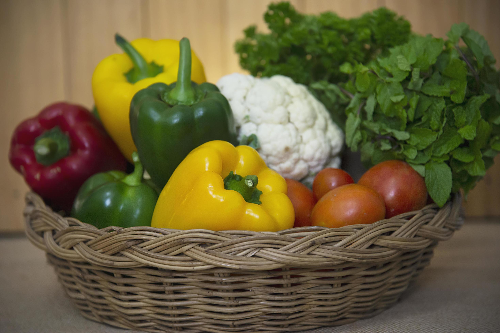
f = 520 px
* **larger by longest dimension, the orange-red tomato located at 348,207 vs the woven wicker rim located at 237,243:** The woven wicker rim
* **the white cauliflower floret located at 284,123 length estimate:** 13.8 centimeters
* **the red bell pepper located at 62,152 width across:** 10.1 centimeters
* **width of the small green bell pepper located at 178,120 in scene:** 8.4 centimeters
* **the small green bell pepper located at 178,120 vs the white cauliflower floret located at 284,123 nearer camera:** The small green bell pepper
